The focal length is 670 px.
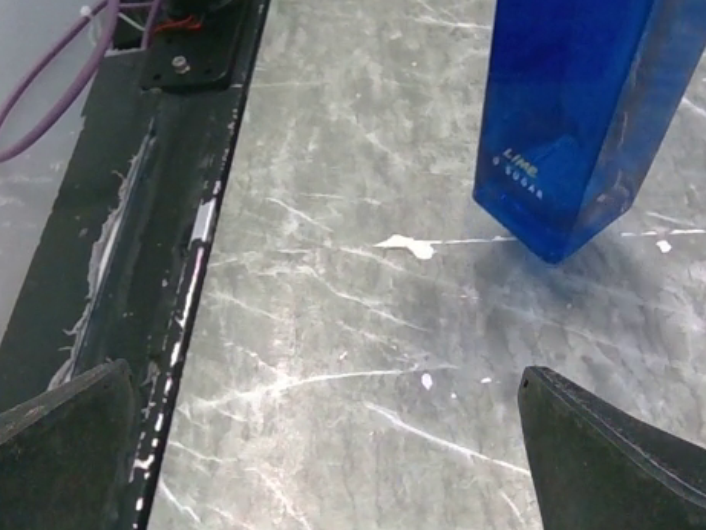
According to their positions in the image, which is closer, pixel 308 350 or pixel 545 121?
pixel 545 121

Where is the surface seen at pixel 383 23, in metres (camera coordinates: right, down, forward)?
(0.022, -0.175, 0.492)

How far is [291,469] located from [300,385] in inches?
1.74

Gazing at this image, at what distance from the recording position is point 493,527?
28.6cm

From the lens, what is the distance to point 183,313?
15.06 inches

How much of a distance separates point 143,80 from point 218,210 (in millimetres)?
147

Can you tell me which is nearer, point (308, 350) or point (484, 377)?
point (484, 377)

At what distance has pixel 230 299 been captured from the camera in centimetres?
38.2

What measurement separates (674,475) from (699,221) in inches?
12.04

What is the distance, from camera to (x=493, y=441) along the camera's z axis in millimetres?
307

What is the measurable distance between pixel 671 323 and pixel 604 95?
140 mm

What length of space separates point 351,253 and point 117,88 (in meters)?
0.251

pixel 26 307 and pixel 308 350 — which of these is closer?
pixel 308 350

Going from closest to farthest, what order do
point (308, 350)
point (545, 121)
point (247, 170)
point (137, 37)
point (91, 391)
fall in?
point (91, 391) < point (545, 121) < point (308, 350) < point (247, 170) < point (137, 37)

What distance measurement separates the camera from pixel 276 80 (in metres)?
0.481

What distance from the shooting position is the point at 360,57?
0.476 meters

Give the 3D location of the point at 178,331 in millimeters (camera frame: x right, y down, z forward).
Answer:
(-99, 38, 376)

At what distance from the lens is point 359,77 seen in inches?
18.32

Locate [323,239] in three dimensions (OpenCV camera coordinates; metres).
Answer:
(-0.017, -0.014, 0.393)

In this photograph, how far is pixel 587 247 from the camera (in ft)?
1.166

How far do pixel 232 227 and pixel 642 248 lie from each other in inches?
9.27

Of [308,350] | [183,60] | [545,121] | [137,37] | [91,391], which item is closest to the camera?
[91,391]

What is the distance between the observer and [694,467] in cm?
8.6
